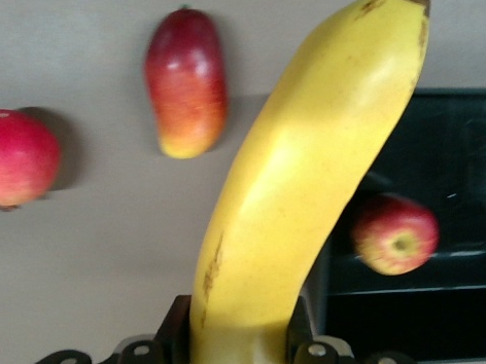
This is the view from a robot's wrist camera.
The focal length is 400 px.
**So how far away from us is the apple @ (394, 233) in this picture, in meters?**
Around 0.352 meters.

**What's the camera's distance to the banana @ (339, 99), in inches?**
4.3 inches or so.

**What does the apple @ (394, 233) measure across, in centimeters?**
It measures about 7.5 centimeters.

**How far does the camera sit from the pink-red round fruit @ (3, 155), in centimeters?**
Looks like 30.2 centimeters.

